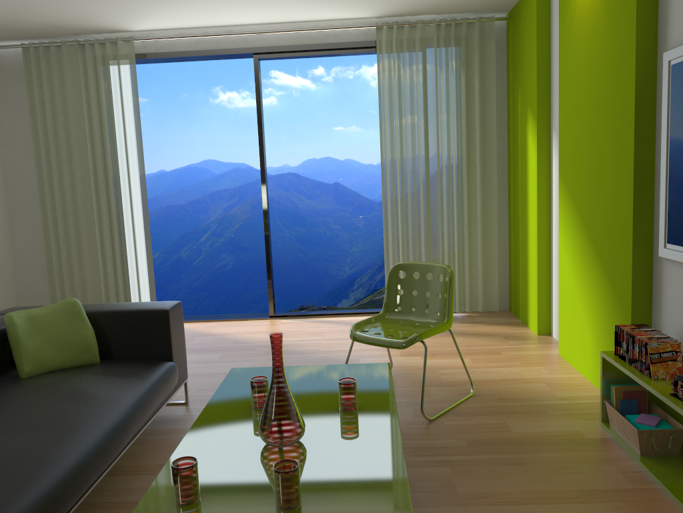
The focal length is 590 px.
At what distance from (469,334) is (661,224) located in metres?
2.17

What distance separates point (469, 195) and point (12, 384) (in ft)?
12.5

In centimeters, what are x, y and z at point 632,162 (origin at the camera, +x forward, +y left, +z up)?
(288, -142, 46)

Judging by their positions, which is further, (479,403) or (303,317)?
(303,317)

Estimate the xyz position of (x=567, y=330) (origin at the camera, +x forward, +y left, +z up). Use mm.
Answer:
(3929, -1500, -494)

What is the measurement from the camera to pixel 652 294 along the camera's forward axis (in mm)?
2948

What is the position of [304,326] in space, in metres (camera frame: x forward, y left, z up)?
(5.23, 0.33, -0.62)

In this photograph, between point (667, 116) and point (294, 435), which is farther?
point (667, 116)

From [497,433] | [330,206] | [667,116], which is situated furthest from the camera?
[330,206]

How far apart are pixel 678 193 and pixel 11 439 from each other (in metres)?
2.91

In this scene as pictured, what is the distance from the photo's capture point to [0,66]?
17.6 ft

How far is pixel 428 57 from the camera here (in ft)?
16.8

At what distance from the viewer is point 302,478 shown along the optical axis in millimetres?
1858

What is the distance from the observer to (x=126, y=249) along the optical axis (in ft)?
17.8

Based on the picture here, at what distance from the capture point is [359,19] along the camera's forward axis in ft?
16.7

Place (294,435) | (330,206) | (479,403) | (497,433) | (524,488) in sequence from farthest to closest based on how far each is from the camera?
(330,206), (479,403), (497,433), (524,488), (294,435)

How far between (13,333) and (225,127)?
8.87 meters

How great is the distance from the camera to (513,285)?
210 inches

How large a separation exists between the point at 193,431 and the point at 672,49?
2588mm

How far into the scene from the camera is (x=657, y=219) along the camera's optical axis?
286 cm

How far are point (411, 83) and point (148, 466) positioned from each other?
3767 millimetres

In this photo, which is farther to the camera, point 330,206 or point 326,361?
point 330,206

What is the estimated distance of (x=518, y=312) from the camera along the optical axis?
5177 millimetres
